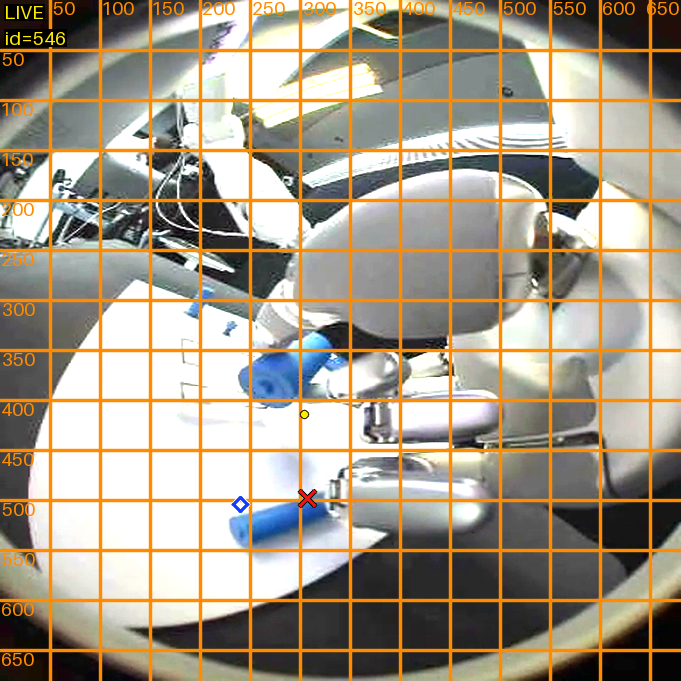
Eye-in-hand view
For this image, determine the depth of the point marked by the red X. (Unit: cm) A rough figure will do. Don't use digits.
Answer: Eight centimetres
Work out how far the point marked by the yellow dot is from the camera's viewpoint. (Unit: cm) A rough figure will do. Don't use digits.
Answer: Seventeen centimetres
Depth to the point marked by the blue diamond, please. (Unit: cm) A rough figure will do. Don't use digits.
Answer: Seven centimetres
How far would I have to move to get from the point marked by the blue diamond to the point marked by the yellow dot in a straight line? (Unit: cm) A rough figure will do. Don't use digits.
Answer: Ten centimetres
